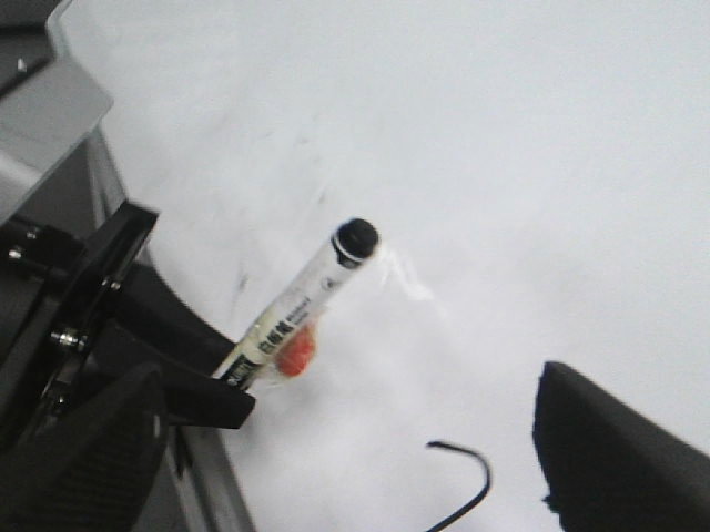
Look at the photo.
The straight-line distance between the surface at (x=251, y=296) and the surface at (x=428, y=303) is 124 mm.
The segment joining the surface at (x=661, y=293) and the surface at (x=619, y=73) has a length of 110 mm.
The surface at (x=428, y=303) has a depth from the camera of 277 mm.
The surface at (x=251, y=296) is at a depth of 345 mm.
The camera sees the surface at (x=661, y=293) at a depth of 223 mm.
